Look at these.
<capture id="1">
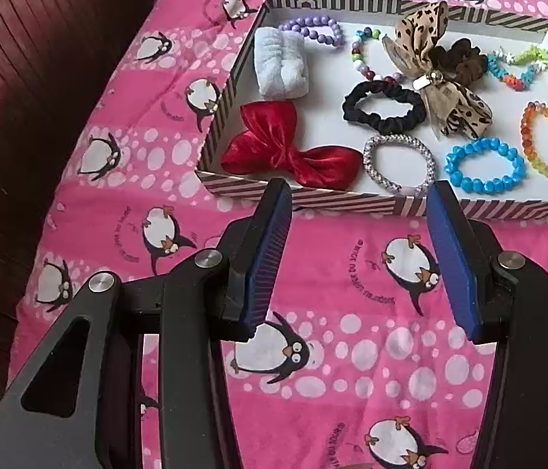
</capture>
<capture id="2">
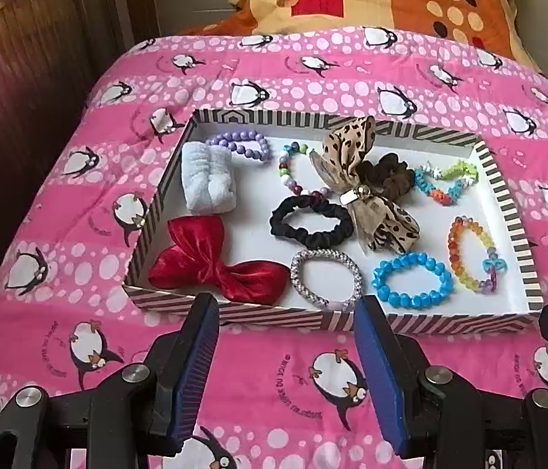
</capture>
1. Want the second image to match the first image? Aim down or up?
Down
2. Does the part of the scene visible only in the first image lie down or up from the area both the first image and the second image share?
Down
